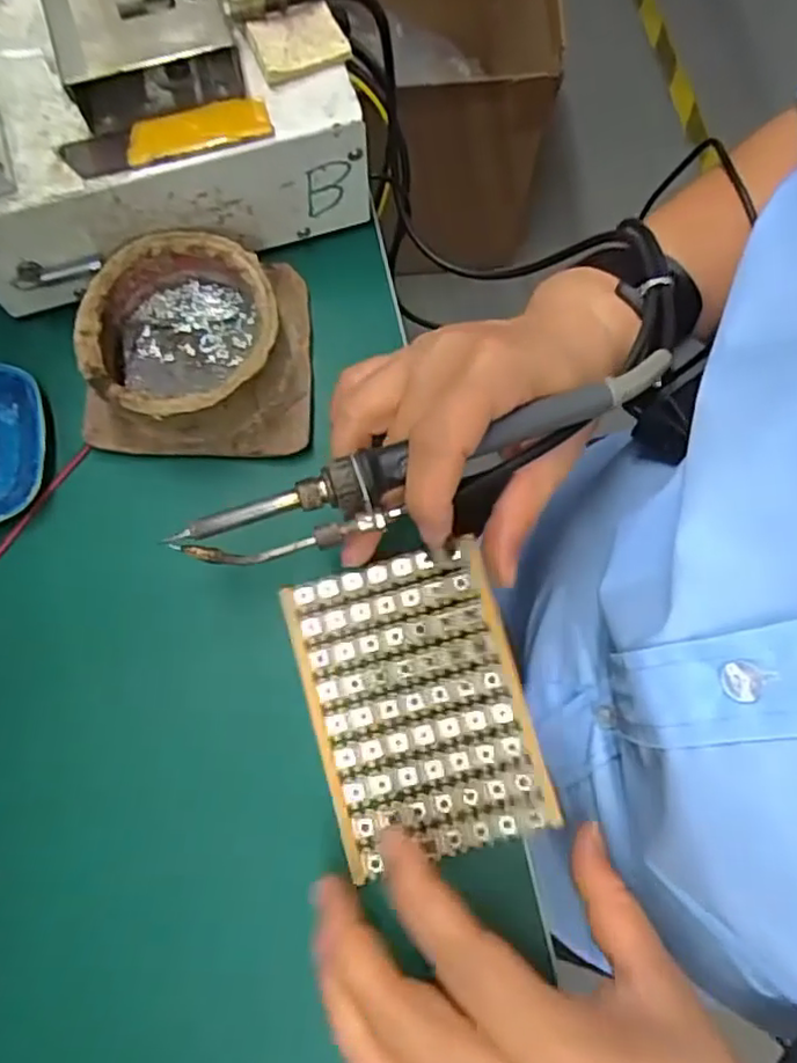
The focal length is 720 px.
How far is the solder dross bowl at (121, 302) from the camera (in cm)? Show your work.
Endpoints: (73, 327), (279, 326)
True size ≈ 9.1 cm
Apparent size = √((279 - 73)² + (327 - 326)²) = 206 px
Depth = focal length · true size / apparent size = 720 · 9.1 / 206 = 31.8 cm
